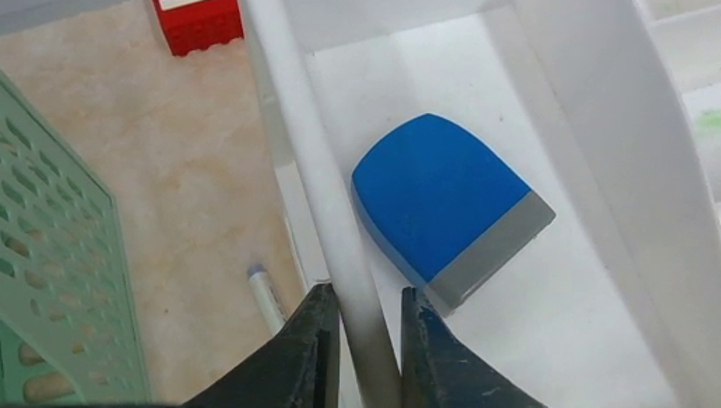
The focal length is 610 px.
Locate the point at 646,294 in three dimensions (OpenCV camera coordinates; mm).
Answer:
(92, 29, 191)

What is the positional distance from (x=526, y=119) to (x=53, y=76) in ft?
1.219

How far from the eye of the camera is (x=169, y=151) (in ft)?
1.397

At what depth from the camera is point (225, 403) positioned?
0.077 meters

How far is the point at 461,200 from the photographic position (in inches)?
7.27

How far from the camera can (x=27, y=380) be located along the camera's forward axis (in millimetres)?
362

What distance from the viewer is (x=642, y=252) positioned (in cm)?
18.9

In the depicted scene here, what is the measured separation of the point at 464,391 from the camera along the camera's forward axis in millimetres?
82

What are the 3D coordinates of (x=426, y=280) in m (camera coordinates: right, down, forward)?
(0.019, 0.022, 0.176)

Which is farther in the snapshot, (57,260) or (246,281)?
(246,281)

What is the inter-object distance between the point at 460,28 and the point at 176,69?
0.946ft

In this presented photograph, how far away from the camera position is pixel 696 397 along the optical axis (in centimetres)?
18.3

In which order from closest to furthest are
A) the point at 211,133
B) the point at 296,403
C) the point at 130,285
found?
the point at 296,403 < the point at 130,285 < the point at 211,133

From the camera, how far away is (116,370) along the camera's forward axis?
0.323 metres

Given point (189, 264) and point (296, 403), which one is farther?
point (189, 264)

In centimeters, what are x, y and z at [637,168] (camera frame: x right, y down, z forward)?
(8.6, -1.1, 18.5)

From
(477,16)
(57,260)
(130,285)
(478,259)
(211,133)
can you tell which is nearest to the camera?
(478,259)

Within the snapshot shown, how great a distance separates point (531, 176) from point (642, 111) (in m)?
0.041

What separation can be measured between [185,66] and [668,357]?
380 mm

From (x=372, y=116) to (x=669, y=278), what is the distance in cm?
10.9

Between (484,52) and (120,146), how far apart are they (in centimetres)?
29.8

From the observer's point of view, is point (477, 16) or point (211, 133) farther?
point (211, 133)

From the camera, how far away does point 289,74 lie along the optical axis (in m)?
0.148
